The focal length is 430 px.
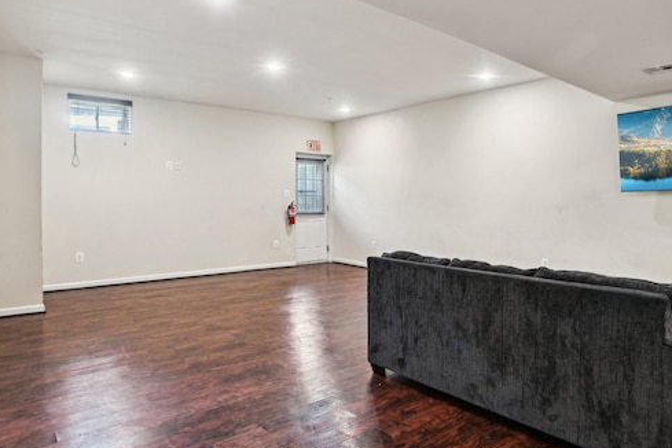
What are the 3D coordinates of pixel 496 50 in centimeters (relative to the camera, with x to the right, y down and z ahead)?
(118, -127, 301)

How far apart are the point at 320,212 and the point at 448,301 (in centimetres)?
629

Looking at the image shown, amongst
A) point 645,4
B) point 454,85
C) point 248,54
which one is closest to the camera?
point 645,4

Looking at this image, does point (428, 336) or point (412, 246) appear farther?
point (412, 246)

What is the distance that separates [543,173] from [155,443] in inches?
193

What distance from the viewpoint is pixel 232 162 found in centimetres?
737

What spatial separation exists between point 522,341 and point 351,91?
4.75 m

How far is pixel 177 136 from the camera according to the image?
6.85m

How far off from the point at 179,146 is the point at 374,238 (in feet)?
11.7

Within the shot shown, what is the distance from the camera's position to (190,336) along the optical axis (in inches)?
157

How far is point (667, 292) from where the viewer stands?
177 cm

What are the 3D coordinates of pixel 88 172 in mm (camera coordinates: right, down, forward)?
(-3404, -724, 6170)

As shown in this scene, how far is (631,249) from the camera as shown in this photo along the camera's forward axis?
4454mm

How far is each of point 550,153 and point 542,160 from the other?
0.43ft

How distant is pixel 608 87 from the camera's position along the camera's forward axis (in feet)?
12.5

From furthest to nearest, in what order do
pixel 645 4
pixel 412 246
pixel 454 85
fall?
pixel 412 246 > pixel 454 85 > pixel 645 4

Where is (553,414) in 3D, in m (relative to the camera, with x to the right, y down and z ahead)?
(1.03, 0.90, 1.99)

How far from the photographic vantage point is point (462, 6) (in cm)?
233

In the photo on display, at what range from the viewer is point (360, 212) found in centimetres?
796

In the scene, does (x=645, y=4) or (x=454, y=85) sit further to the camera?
(x=454, y=85)

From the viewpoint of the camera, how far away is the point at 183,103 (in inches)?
271

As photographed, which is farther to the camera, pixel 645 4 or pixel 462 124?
pixel 462 124

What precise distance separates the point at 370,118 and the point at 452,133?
1912 mm
